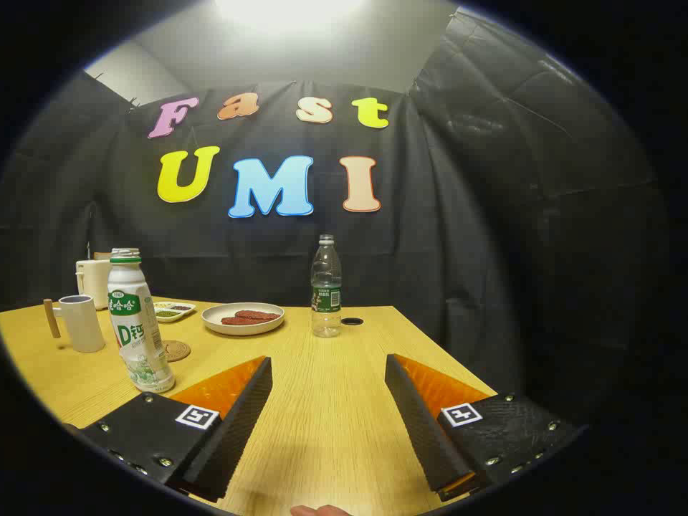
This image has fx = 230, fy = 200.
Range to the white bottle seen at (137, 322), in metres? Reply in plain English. It's 0.152 m away.
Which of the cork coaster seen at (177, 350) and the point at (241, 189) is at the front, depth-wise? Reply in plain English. It's the cork coaster seen at (177, 350).
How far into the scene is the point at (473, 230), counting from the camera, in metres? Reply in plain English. About 0.733 m.
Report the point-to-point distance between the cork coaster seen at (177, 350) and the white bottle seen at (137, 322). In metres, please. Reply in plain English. It comes to 0.148 m.
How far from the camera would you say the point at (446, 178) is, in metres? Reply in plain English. Somewhere near 0.800 m.
